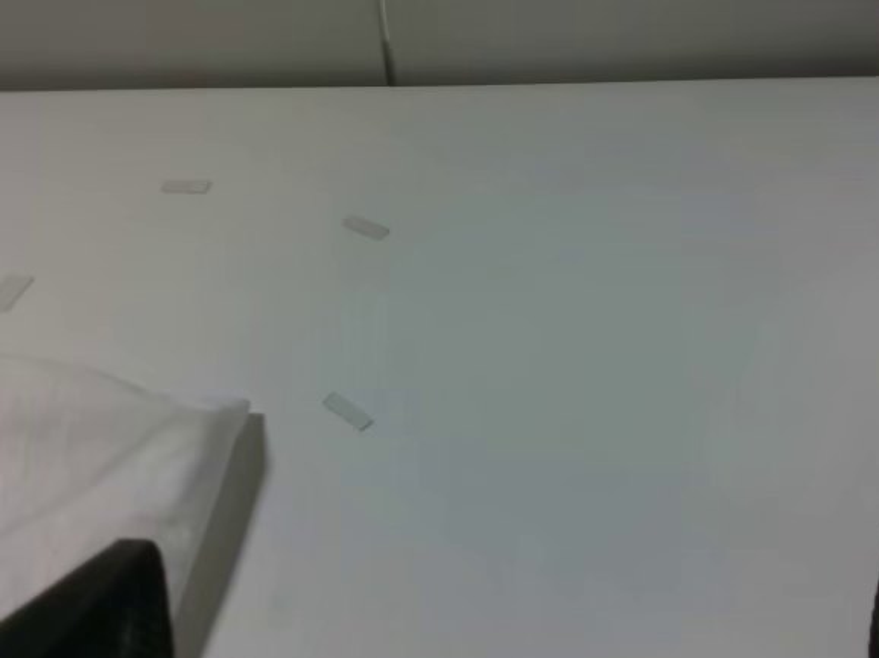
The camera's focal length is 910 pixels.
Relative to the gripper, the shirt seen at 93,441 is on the left.
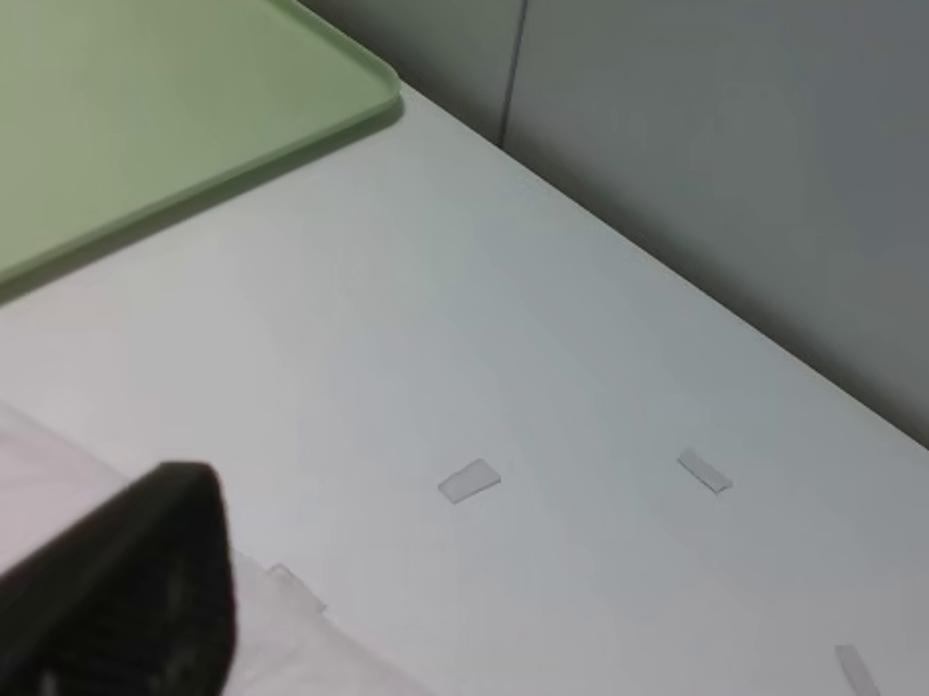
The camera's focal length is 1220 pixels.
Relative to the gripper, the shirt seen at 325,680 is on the left.
